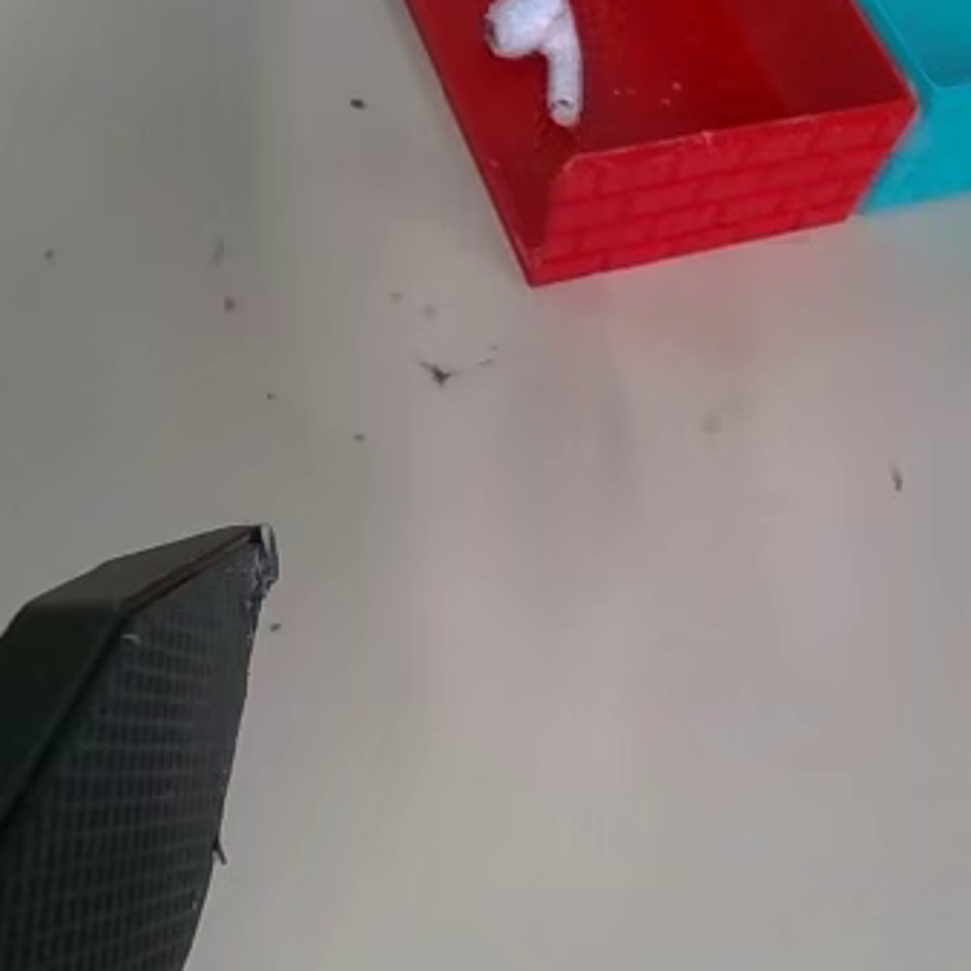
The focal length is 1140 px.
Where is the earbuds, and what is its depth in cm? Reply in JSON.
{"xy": [532, 35], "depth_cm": 26.1}
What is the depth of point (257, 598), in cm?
10.5
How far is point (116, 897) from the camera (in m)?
0.07
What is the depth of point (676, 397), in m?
0.25
